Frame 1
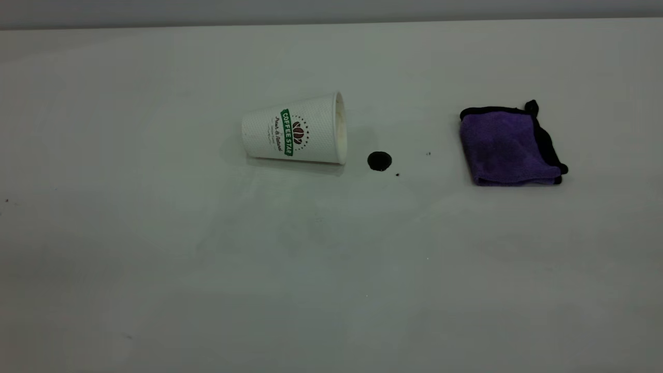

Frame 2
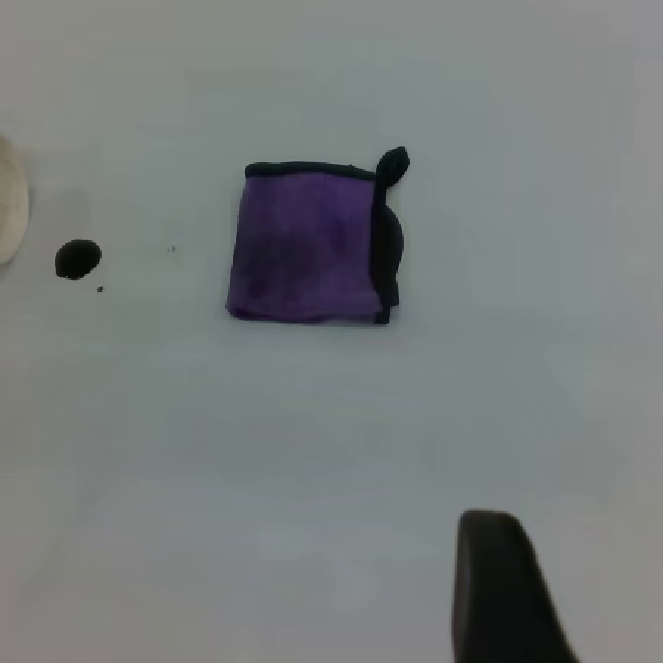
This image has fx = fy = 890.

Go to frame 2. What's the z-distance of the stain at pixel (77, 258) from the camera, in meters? 0.610
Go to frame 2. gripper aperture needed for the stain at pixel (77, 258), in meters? 0.031
